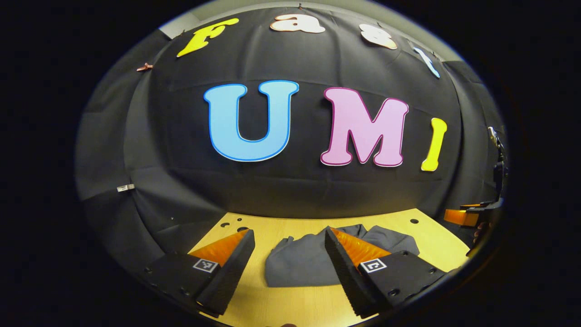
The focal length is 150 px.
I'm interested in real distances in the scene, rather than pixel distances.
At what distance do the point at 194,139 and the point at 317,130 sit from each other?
472 mm

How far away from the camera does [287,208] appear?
0.61 m

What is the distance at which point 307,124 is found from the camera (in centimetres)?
45.8

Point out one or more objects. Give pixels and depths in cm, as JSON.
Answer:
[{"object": "dark grey garment", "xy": [302, 263], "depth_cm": 36.5}]

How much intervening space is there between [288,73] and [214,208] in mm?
748

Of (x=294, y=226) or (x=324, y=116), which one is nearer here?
(x=324, y=116)

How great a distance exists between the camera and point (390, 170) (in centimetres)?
49.5

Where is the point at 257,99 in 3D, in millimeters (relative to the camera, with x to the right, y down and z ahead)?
(-110, -259, 430)

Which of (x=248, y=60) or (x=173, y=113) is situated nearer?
(x=248, y=60)

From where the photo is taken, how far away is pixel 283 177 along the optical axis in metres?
0.54

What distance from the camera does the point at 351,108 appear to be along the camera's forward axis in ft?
1.39

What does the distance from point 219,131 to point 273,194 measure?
34.6 centimetres

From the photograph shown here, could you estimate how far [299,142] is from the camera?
0.48 m

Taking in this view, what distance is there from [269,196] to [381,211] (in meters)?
0.55

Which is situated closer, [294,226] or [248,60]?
[248,60]

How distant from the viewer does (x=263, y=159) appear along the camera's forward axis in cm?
50.3

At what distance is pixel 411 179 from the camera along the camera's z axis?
50.1 cm

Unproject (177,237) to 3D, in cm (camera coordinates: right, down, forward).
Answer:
(-59.6, 41.6, 50.4)
